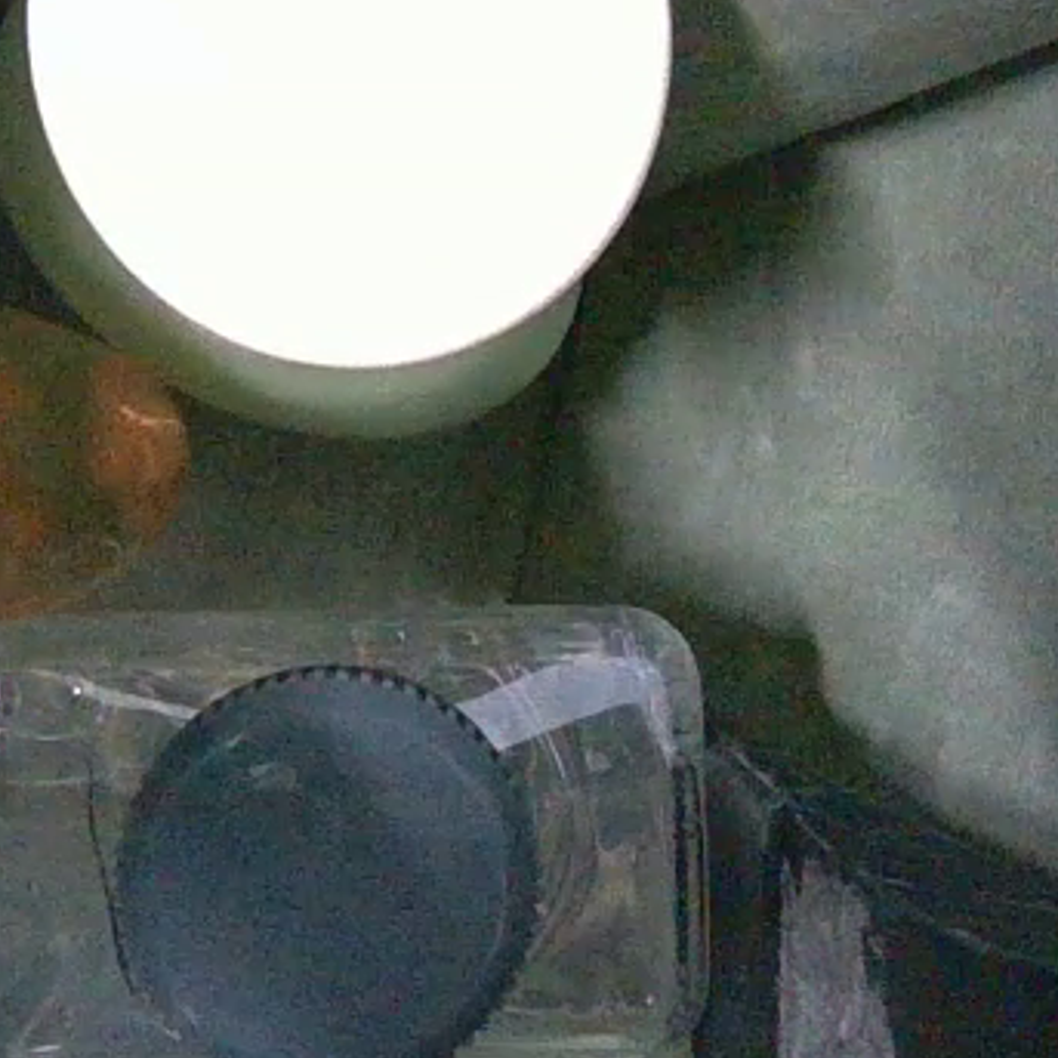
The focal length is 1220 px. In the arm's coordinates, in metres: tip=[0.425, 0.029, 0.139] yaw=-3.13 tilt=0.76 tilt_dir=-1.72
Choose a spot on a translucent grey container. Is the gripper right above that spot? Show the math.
Translucent grey container: pixel (297, 849)
Where the gripper would land: (374, 698)
Gap right in the picture ≈ -0.014 m
Gap up in the picture ≈ 0.003 m
Picture right, in the arm's axes = (cos(yaw), sin(yaw)) = (cos(-3.13), sin(-3.13)) = (-1.000, -0.012)
Picture up, in the arm's axes = (-sin(yaw), cos(yaw)) = (0.012, -1.000)
Move = gap right × picture right + gap up × picture up = -0.014 × (-1.000, -0.012) + 0.003 × (0.012, -1.000) = (0.014, -0.003) m
Goal = tip + move = (0.425, 0.029) + (0.014, -0.003) = (0.439, 0.026) m
Length of the move = √(0.014² + (-0.003)²) = 0.014 m
Lined up (within 0.02 m)? 0.014 < 0.02, so yes
